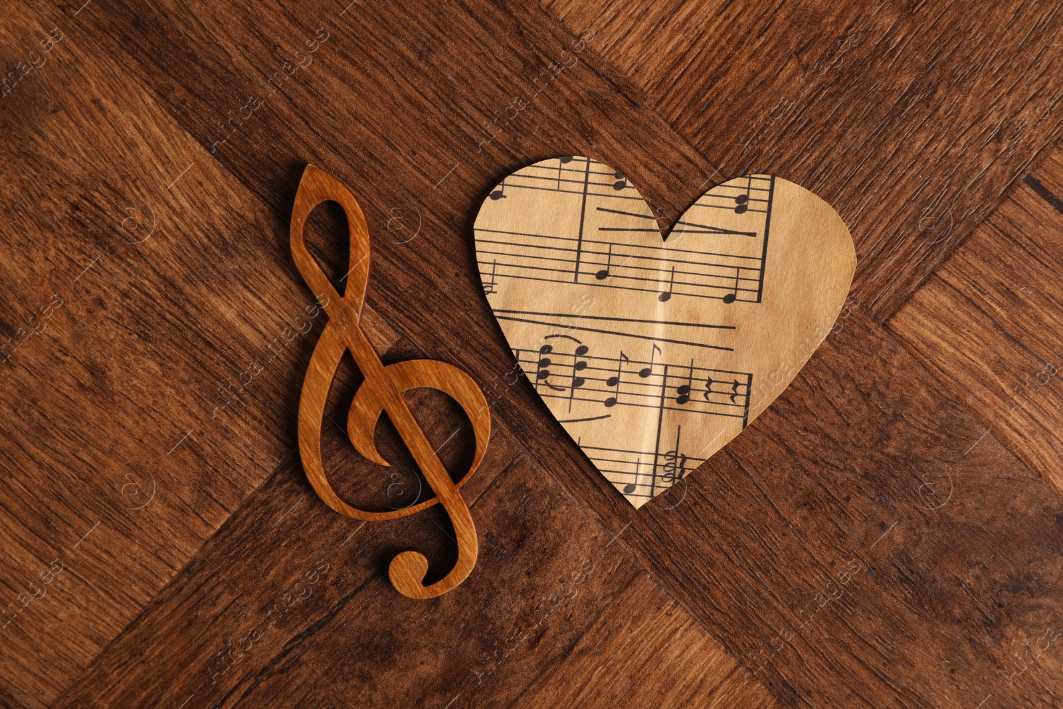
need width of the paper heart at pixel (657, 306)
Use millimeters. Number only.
61
